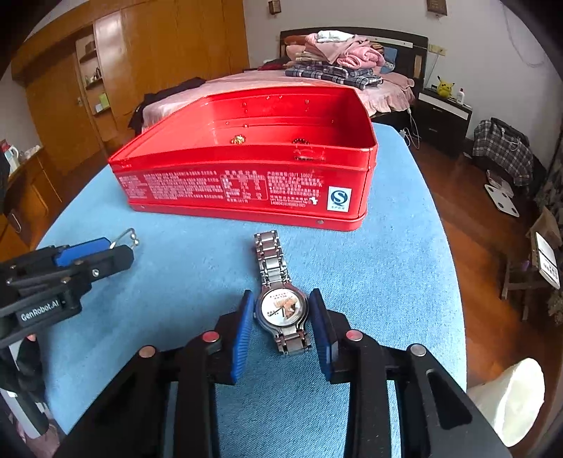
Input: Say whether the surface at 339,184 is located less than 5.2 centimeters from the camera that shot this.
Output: no
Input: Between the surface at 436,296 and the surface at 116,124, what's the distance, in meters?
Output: 3.389 meters
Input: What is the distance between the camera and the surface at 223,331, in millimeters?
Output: 81 millimeters
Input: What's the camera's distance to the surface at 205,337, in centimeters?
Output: 7.3 centimeters
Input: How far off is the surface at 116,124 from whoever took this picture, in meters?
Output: 1.973 meters
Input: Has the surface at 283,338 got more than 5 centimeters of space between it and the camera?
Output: yes
